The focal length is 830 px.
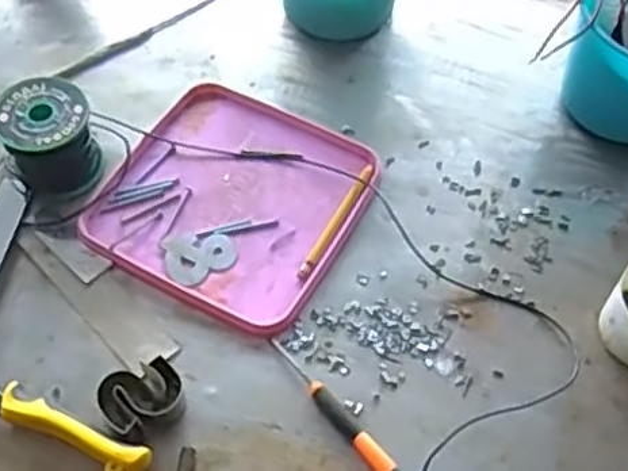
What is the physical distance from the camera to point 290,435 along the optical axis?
1.819 ft

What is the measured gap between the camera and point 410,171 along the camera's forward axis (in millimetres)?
674

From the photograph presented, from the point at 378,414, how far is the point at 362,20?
0.36 m

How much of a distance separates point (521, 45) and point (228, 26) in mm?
271

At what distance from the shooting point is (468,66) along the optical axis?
745 mm

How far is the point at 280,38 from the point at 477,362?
0.35 m

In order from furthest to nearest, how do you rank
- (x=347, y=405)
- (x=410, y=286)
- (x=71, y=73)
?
(x=71, y=73)
(x=410, y=286)
(x=347, y=405)

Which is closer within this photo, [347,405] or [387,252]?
[347,405]

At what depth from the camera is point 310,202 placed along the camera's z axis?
0.65m

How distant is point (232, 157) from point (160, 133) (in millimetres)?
64

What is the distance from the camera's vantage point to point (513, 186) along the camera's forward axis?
2.201 feet

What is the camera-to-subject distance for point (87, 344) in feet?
1.93

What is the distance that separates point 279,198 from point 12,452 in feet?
0.87

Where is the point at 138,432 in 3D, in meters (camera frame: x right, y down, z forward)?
(-0.114, 0.128, 0.538)

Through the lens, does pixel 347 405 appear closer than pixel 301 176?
Yes

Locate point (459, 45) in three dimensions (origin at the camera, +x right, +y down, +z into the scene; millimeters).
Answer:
(134, -176, 762)

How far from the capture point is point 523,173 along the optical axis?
26.68 inches

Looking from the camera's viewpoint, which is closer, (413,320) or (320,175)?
(413,320)

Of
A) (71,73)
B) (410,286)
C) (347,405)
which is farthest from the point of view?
(71,73)

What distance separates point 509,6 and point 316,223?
0.32 metres

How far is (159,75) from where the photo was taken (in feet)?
2.36

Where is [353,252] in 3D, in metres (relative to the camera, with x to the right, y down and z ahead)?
(0.030, 0.013, 0.630)

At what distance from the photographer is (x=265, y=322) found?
59.5 centimetres
